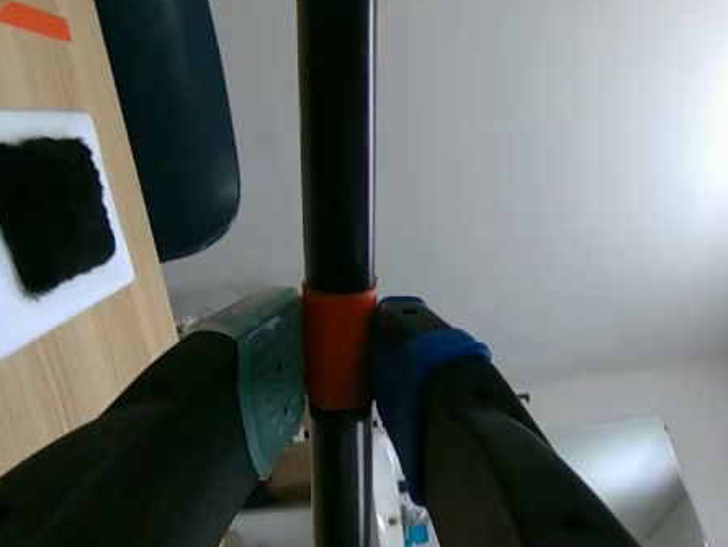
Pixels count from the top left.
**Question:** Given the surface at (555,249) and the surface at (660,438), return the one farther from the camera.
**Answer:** The surface at (660,438).

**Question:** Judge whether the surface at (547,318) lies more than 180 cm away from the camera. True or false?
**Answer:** True.

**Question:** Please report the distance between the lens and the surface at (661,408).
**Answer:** 251 cm.

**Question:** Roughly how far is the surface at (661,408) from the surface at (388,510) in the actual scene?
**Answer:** 118 cm.

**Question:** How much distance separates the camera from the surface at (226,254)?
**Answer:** 195 cm.

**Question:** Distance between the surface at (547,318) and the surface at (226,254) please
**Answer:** 114 cm.

